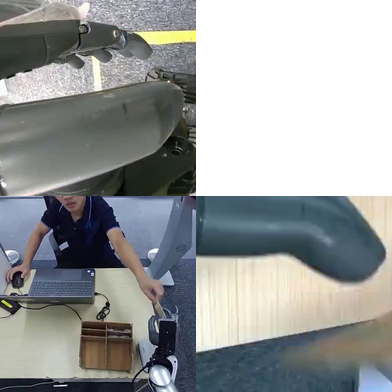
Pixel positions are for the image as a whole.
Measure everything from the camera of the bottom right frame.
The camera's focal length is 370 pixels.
> Compute the depth of pixel (236, 298) in camera coordinates. Measure in inches. No need to be exact.
12 inches
> Compute the depth of pixel (199, 284) in camera coordinates. Measure in inches. No need to be exact.
12 inches
> Compute the depth of pixel (200, 370) in camera coordinates. Measure in inches. No need to be exact.
48 inches
> Compute the depth of pixel (382, 299) in camera coordinates. Measure in inches. No need to be exact.
17 inches
> Compute the depth of pixel (269, 327) in camera coordinates. Measure in inches. No need to be exact.
13 inches
> Compute the depth of pixel (317, 319) in camera coordinates. Measure in inches. No need to be exact.
15 inches
> what depth is pixel (218, 367) at
Measure in inches. No need to be exact.
50 inches
